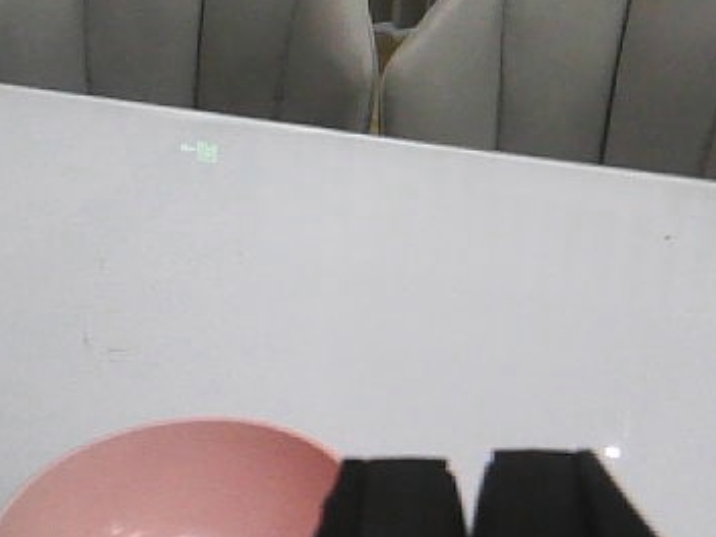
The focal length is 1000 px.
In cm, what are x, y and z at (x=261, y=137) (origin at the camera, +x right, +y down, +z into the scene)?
(-8.5, -11.6, 89.7)

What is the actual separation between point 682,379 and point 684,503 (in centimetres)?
11.1

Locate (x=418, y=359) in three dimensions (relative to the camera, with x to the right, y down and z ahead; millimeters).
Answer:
(35, 53, 580)

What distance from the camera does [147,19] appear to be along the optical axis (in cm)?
123.6

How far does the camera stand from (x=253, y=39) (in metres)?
1.204

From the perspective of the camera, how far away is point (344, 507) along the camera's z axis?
0.102 metres

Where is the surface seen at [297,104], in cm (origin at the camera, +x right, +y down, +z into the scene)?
(-6.9, -18.9, 116.3)

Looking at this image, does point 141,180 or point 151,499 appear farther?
point 141,180

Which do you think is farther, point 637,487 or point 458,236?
point 458,236

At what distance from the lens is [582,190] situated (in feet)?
2.662

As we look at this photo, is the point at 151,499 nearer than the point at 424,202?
Yes

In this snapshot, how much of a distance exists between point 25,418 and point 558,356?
292 millimetres

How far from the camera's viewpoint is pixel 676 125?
1088mm

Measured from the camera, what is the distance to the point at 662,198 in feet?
2.635

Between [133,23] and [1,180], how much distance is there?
1.621ft

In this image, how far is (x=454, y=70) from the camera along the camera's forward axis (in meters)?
1.106

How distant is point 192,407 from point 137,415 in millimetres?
27

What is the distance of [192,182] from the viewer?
804mm

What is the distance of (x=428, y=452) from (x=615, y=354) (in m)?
0.144

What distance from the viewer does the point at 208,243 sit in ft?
2.326

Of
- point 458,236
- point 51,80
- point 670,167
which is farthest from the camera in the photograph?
point 51,80

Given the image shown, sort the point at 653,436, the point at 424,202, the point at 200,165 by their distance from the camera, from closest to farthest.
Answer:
1. the point at 653,436
2. the point at 424,202
3. the point at 200,165

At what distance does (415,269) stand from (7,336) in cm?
25.6
